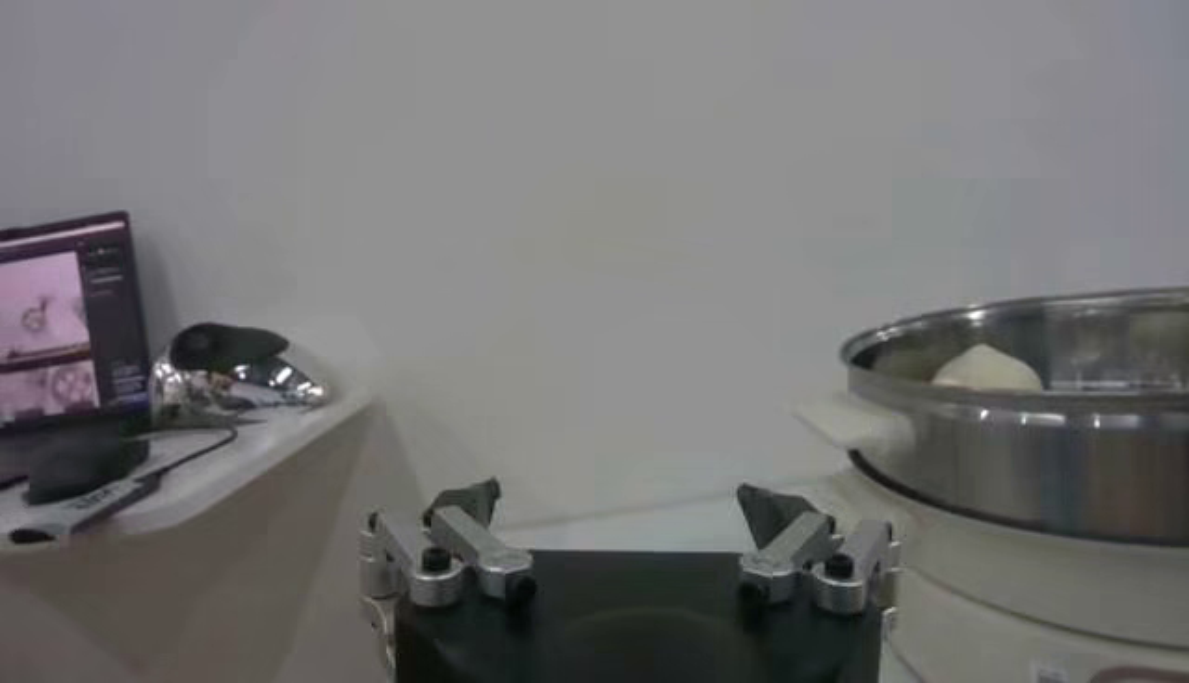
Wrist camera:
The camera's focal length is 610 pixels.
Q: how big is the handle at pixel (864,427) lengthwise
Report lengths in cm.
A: About 7.9 cm.
